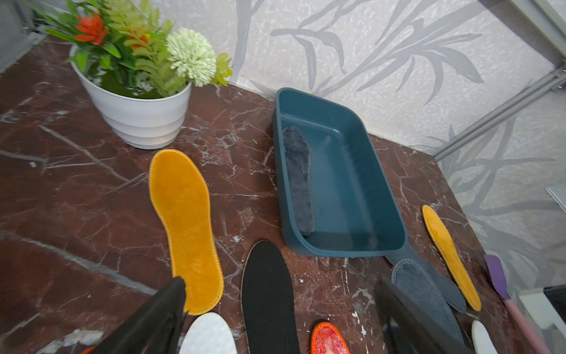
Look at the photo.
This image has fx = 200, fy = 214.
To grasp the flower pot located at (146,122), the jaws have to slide left.
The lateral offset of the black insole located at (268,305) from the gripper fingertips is 0.019 meters to the left.
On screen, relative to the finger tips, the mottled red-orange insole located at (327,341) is lower.
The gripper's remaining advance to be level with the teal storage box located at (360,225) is 0.273 meters.
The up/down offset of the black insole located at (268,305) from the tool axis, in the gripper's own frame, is 0.190 meters down.
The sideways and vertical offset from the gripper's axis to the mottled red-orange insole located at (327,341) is 0.066 meters to the right and 0.241 meters down.
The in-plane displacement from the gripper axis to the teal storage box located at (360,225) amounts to 0.169 meters to the right and 0.193 meters down.
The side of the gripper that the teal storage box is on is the right.
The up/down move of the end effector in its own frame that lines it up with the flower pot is 0.029 meters up.
